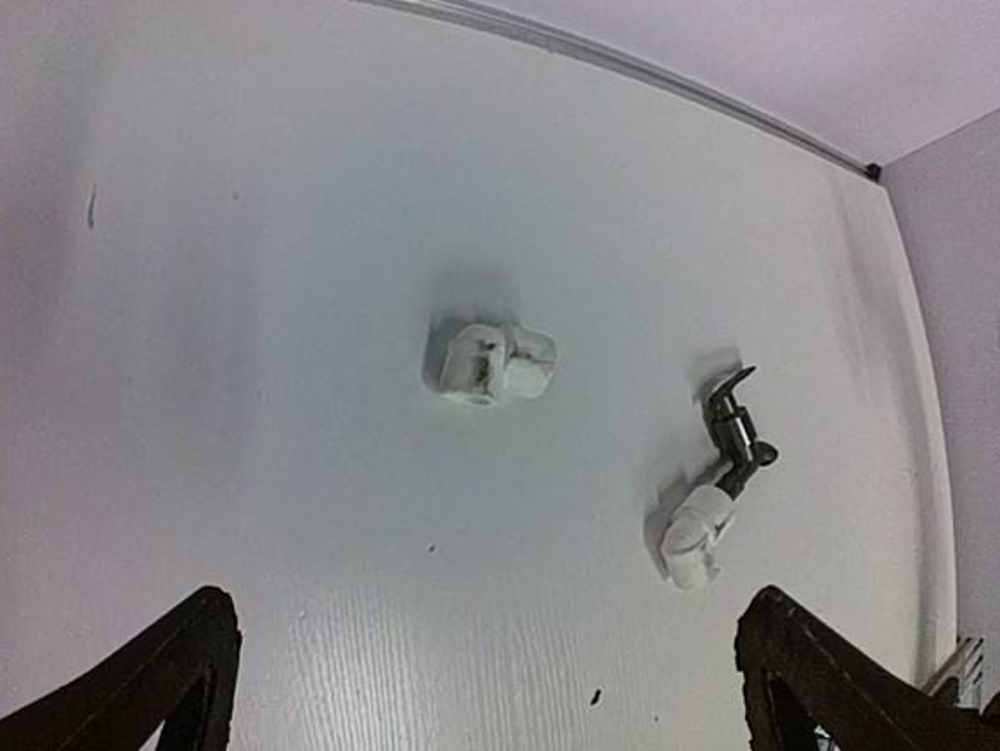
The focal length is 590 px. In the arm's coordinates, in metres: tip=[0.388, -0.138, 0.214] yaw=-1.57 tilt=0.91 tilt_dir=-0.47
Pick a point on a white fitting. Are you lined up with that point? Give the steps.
White fitting: at (701, 521)
Spot straight below the gripper: (281, 551)
Error right in the image ≈ 0.254 m
Error up in the image ≈ 0.015 m
Image right, in the arm's axes = (cos(yaw), sin(yaw)) = (cos(-1.57), sin(-1.57)) = (0.001, -1.000)
Image up, in the arm's axes = (-sin(yaw), cos(yaw)) = (1.000, 0.001)
Move = error right · image right + error up · image up = 0.254 · (0.001, -1.000) + 0.015 · (1.000, 0.001) = (0.015, -0.254) m
Goal = tip + move = (0.388, -0.138) + (0.015, -0.254) = (0.403, -0.392) m
Distance to move = √(0.015² + (-0.254)²) = 0.254 m
Lined up (within 0.02 m)? 0.254 ≥ 0.02, so no
